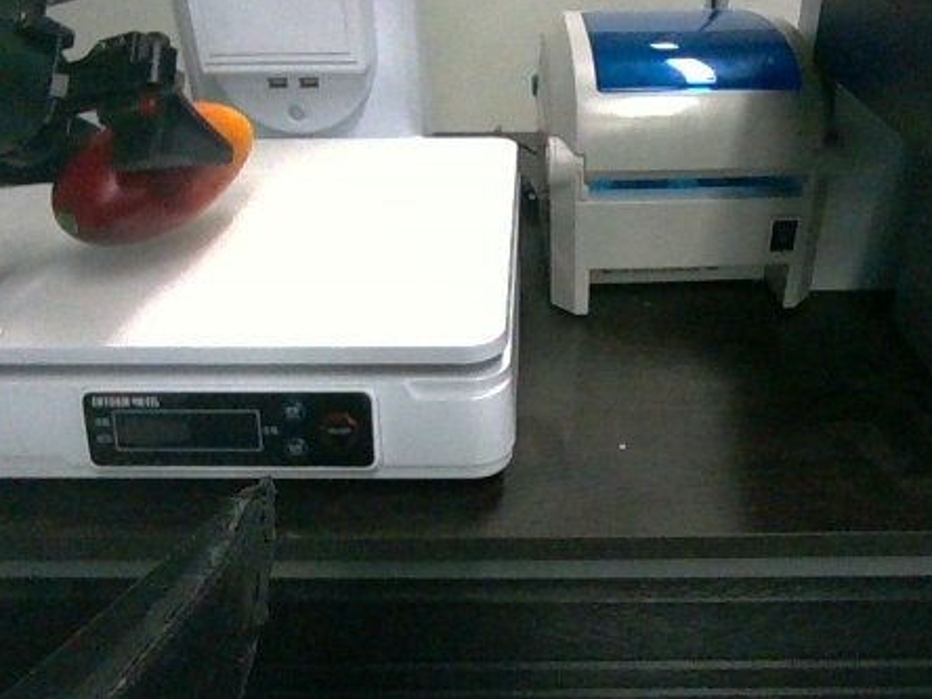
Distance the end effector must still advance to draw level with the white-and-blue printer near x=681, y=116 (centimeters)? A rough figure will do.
Around 42 cm to go.
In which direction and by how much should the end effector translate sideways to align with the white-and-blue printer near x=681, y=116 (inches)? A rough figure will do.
Close to 3 in right.
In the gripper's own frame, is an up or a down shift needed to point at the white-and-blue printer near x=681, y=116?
Go down.
